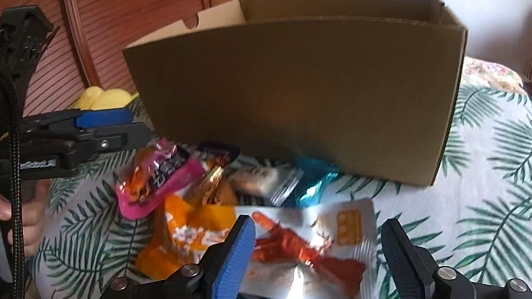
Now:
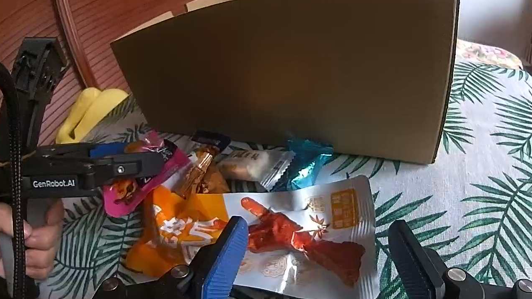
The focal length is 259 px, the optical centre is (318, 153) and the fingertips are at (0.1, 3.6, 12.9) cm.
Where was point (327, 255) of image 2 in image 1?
[331, 270]
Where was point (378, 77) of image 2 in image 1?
[386, 108]
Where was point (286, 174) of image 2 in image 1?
[295, 192]
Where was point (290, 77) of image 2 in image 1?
[301, 100]
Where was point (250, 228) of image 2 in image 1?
[259, 239]
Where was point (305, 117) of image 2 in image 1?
[313, 138]
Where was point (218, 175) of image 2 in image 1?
[229, 189]
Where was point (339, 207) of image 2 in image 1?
[344, 225]
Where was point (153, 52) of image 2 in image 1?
[166, 64]
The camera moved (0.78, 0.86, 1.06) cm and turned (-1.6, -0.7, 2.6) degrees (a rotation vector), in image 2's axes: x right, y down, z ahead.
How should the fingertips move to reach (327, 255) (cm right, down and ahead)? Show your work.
In image 1: (331, 270)
Lens distortion: too large to triangulate
Depth by eye ≈ 12.4 cm
Right of the camera ≈ 0.5 cm
Down from the camera ≈ 5.2 cm
Offset = (right, down, depth) - fingertips = (0.5, 5.2, 12.4) - (0.1, 3.6, 12.9) = (0.4, 1.6, -0.5) cm
Would the fingertips close on that exact spot? maybe
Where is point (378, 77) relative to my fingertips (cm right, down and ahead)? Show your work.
In image 1: (386, 108)
Lens distortion: too large to triangulate
Depth by eye ≈ 14.1 cm
Right of the camera ≈ 3.5 cm
Down from the camera ≈ -4.4 cm
Offset = (right, down, depth) - fingertips = (3.5, -4.4, 14.1) - (0.1, 3.6, 12.9) = (3.4, -8.0, 1.2) cm
Would the fingertips close on that exact spot? no
